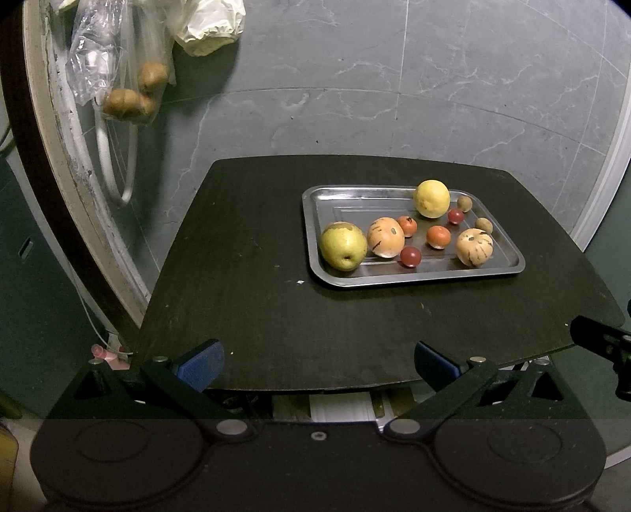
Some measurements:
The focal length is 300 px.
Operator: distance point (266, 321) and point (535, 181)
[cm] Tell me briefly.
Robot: About 90.9 centimetres, straight-line.
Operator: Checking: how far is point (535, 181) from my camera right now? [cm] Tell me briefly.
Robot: About 74.9 centimetres from the camera.
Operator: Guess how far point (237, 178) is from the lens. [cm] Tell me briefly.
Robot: Roughly 52.3 centimetres from the viewpoint.
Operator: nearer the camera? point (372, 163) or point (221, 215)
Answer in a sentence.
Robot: It's point (221, 215).
